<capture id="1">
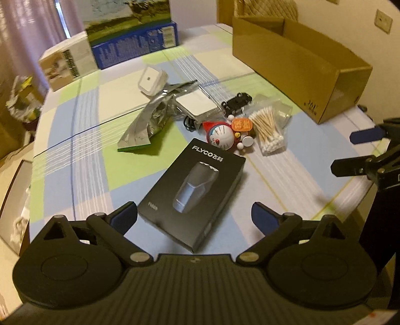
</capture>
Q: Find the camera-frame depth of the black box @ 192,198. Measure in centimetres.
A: 21.0 cm
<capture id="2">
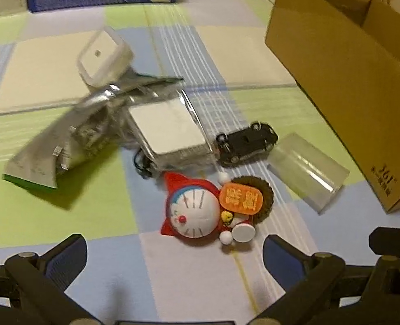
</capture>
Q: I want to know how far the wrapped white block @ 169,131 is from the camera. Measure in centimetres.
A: 26.8 cm
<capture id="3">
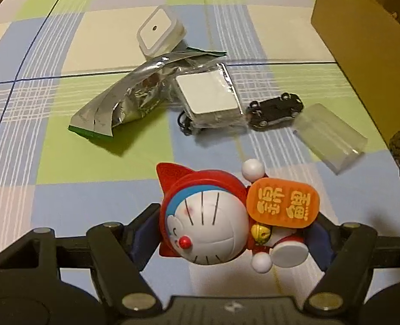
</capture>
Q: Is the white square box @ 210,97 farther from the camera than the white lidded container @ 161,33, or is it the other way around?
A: The white lidded container
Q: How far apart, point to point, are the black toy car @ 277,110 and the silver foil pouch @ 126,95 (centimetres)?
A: 16.8 cm
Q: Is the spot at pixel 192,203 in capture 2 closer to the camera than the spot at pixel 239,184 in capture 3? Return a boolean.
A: False
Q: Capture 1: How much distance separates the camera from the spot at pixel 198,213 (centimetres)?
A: 19.9 cm
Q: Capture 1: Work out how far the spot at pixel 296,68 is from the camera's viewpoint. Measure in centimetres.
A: 30.7 cm
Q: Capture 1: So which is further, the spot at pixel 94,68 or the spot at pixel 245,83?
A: The spot at pixel 94,68
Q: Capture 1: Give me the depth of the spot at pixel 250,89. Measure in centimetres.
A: 40.2 cm
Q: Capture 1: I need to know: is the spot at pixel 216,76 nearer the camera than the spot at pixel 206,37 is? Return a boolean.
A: True
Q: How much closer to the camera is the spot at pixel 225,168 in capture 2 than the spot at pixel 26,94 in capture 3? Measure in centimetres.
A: 8.1 cm
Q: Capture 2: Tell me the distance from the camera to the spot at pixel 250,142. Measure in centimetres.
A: 30.4 cm
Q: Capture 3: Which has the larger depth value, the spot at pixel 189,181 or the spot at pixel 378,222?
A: The spot at pixel 378,222
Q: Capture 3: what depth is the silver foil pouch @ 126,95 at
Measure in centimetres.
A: 31.8 cm
